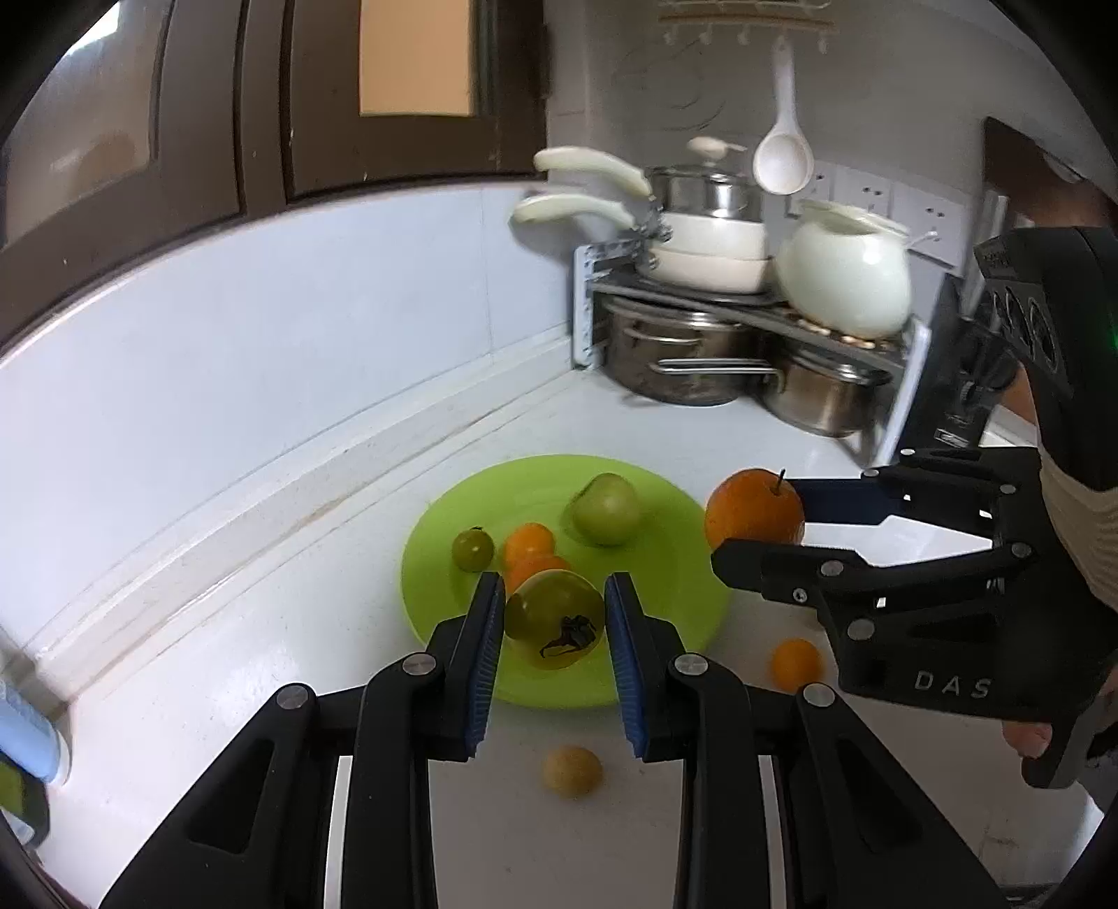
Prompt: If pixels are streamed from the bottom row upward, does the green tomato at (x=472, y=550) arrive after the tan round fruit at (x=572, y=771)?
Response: yes

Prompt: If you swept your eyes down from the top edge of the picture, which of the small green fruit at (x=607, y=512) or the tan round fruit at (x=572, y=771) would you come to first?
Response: the small green fruit

